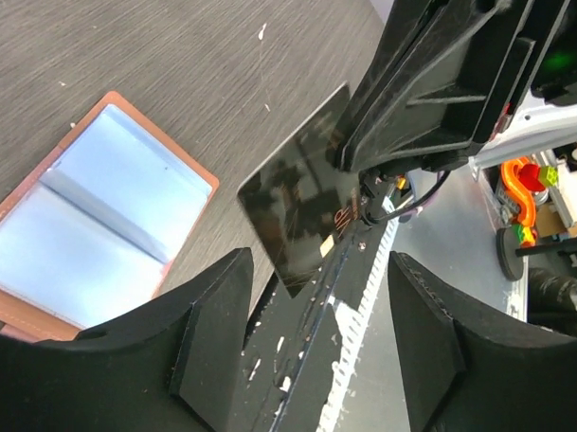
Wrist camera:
Input: In what sideways direction, relative to this photo, does the card holder located at (62, 261) have to be moved to line up with the gripper?
Output: Right
Input: Answer farther or closer: relative to the camera, which way must the thin credit card move to reach the card holder located at (62, 261)?
Output: Farther
Input: Is the thin credit card more than 40mm from where the gripper's forward line would pass?
Output: Nope
Input: Relative to where the card holder located at (62, 261) is in the frame, is the thin credit card up or down?
Output: Up
